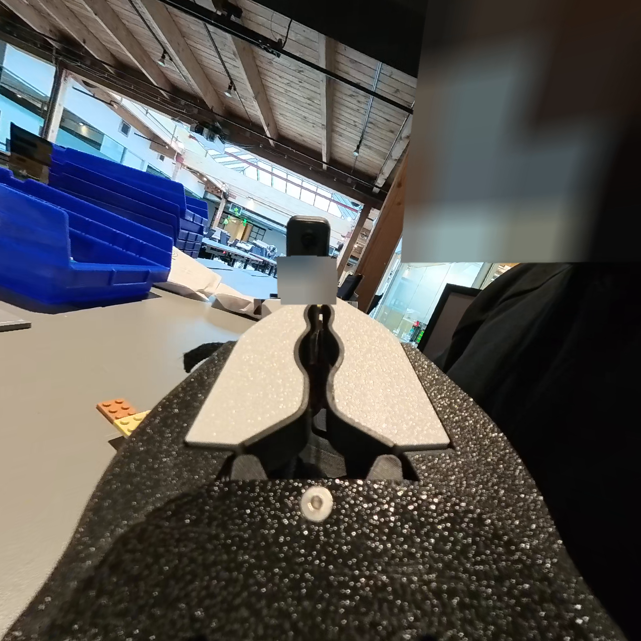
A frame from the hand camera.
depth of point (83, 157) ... 23.6 inches
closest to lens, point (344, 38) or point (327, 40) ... Point (344, 38)
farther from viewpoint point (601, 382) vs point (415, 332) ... Point (415, 332)
